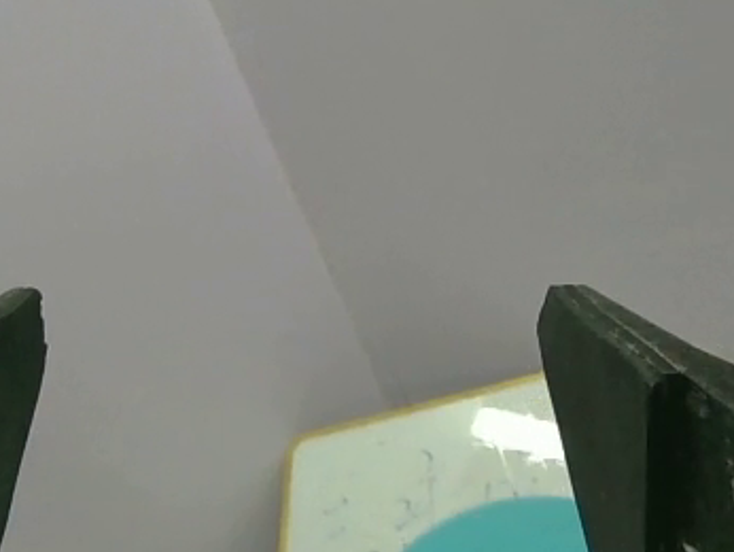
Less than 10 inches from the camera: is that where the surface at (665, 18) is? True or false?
false
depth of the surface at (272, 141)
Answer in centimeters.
Estimated at 82.3 centimeters.
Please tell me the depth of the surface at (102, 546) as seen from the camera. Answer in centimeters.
Its depth is about 66.3 centimeters.
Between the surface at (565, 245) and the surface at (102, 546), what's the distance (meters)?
Somewhere around 0.431 meters.
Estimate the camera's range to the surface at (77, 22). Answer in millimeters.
I'd say 691 millimeters.
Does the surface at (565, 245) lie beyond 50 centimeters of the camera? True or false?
true
